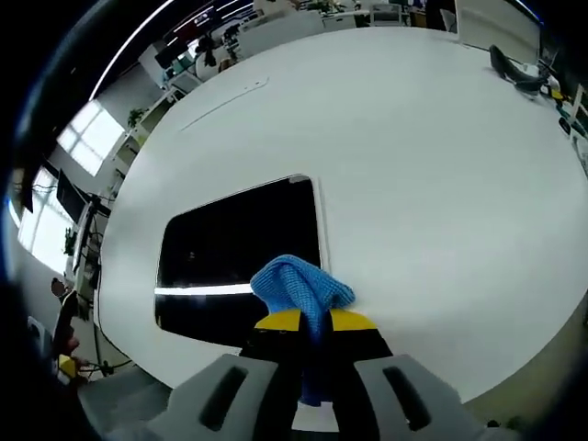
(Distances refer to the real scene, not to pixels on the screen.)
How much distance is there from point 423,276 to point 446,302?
0.098ft

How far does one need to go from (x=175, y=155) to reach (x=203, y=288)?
329 mm

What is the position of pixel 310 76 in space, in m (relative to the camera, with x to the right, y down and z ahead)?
(0.013, -0.289, 0.299)

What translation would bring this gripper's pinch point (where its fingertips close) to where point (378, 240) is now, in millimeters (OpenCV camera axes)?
(46, -43, 13)

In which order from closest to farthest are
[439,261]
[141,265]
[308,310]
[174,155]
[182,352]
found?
[308,310] < [439,261] < [182,352] < [141,265] < [174,155]

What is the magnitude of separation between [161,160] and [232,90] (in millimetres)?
262

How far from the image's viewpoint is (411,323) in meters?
0.108

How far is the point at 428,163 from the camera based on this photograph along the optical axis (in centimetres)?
15.3

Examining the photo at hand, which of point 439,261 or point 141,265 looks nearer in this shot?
point 439,261

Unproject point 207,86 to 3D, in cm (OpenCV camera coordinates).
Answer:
(-40.3, -56.9, 57.5)

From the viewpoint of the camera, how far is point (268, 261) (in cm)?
15.6

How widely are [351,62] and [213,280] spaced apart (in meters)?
0.455

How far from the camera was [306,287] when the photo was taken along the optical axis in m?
0.105

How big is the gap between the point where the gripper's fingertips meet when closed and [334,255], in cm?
3.8

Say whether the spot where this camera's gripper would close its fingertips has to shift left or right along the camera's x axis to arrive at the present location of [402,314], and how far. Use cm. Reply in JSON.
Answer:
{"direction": "right", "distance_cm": 5.8}

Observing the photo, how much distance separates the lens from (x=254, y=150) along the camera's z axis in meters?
0.234

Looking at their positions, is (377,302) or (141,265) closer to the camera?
(377,302)

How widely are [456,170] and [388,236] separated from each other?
4.10 inches

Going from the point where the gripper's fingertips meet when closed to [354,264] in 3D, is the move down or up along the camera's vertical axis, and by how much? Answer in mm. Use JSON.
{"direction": "up", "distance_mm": 25}

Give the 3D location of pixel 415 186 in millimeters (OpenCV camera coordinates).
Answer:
(98, -33, 148)

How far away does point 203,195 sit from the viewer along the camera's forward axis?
0.754 feet

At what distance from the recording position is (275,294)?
118mm

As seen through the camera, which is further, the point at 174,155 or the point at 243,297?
the point at 174,155

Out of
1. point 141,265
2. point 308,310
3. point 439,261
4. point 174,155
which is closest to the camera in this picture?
point 308,310

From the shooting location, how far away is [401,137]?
0.174 m

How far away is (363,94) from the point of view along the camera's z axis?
22.6cm

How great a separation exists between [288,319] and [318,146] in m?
0.176
